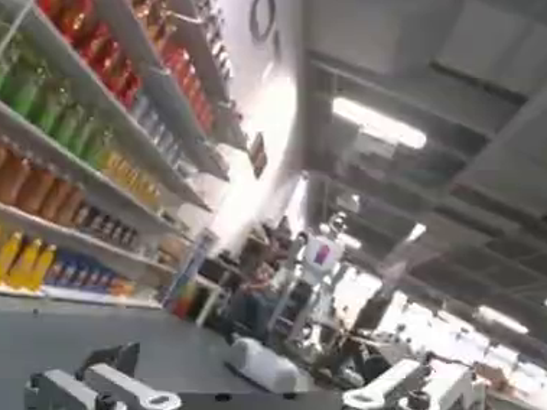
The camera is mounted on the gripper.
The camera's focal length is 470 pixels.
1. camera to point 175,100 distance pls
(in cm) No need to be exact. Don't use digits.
two hundred forty-eight centimetres
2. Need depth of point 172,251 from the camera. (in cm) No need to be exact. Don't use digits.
four hundred nine centimetres
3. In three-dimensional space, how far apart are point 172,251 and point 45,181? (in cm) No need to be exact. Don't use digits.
two hundred thirty-five centimetres
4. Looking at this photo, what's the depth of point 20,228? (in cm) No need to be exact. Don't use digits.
one hundred seventy-seven centimetres
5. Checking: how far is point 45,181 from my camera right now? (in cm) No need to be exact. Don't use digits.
one hundred seventy-nine centimetres
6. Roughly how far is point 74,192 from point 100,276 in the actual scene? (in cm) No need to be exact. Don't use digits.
eighty-eight centimetres
